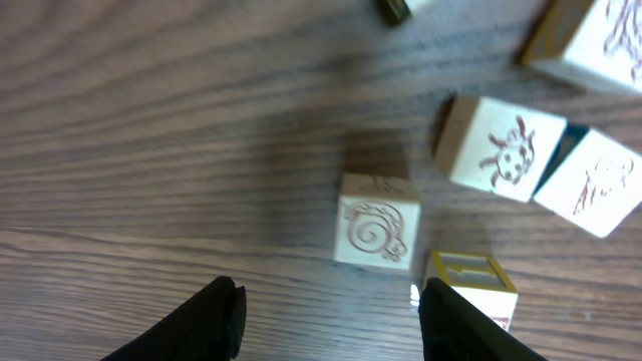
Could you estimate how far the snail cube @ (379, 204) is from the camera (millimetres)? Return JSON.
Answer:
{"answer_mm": 122}
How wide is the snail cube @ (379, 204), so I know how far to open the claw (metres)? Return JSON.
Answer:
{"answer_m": 0.030}
